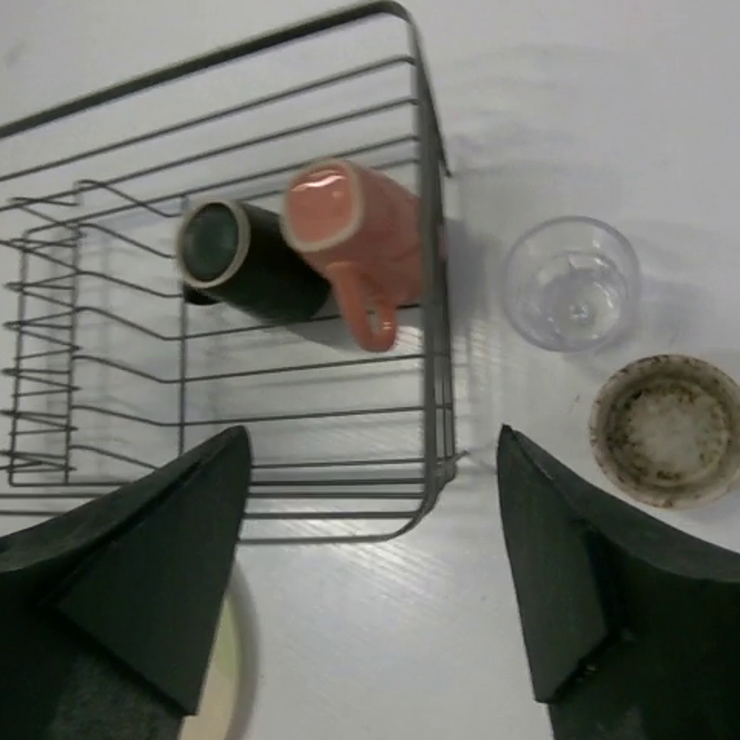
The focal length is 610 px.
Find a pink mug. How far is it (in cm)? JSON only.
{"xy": [347, 216], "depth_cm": 28.0}
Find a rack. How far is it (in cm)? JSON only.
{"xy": [77, 373], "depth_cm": 48.3}
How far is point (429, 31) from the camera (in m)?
0.399
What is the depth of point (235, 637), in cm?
39.6
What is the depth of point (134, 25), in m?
0.503
